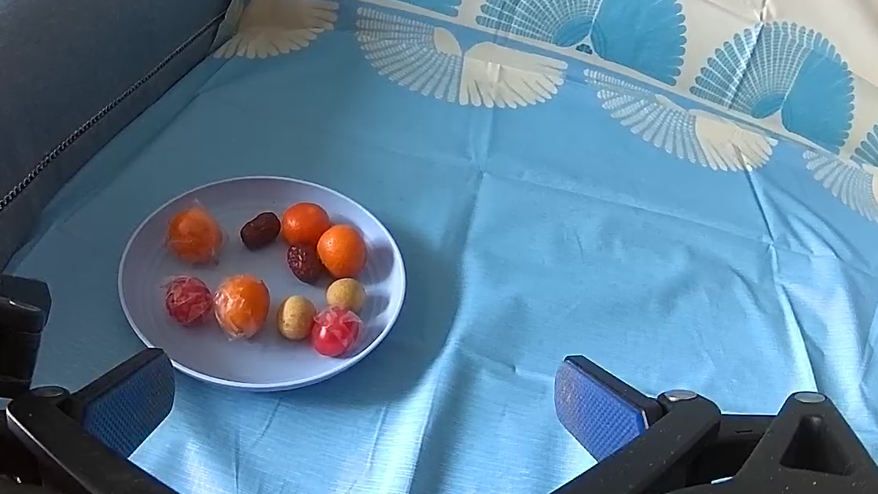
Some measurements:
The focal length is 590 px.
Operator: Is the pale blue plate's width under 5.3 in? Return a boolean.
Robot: False
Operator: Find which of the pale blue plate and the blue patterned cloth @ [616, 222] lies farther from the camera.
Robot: Farther: the blue patterned cloth
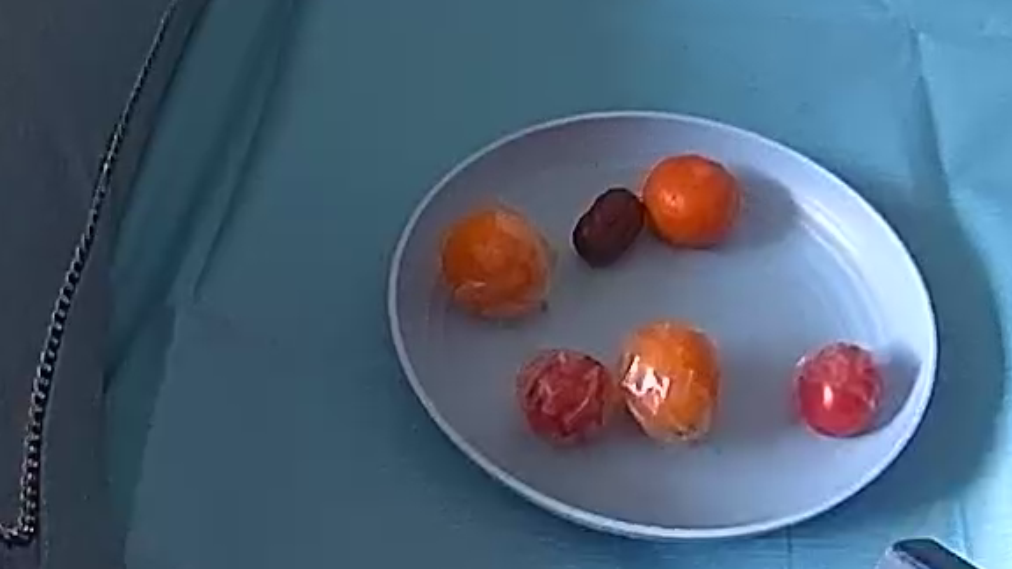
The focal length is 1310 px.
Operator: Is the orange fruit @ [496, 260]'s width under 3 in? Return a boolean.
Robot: True
